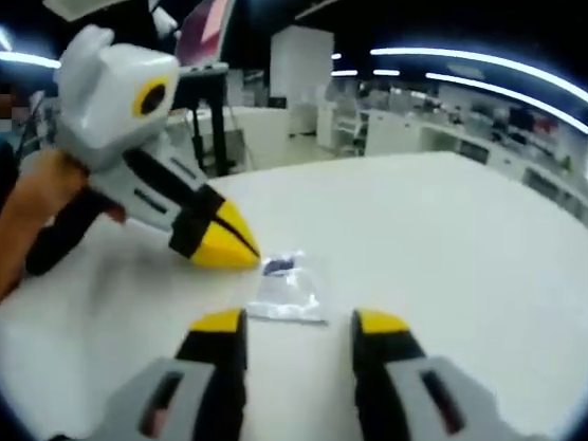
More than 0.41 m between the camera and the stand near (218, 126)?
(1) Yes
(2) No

1

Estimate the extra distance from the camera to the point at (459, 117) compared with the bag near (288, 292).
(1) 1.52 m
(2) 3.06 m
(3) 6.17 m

2

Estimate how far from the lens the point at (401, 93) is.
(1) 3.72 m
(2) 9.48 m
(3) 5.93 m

1

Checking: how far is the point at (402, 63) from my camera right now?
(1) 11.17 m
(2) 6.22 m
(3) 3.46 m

3

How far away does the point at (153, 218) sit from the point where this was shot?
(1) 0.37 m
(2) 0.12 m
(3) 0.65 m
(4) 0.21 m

2

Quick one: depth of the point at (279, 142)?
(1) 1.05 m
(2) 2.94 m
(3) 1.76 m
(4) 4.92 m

3

